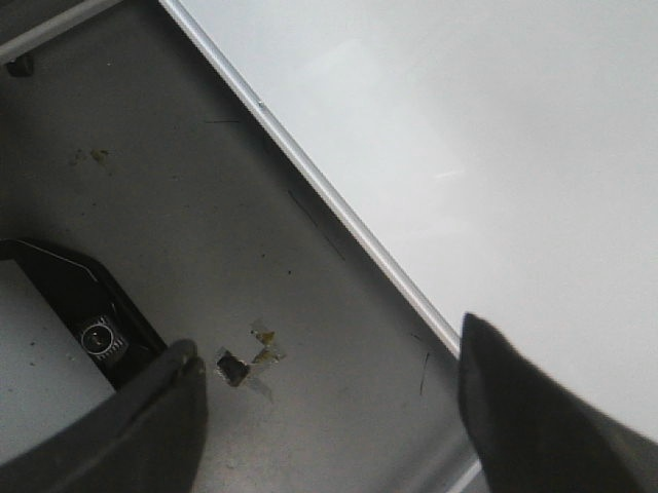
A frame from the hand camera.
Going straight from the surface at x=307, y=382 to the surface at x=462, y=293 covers 655 mm.
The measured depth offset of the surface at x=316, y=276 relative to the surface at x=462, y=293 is 636 mm.
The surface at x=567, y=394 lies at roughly 84 mm from the camera.
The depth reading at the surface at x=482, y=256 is 383 mm.
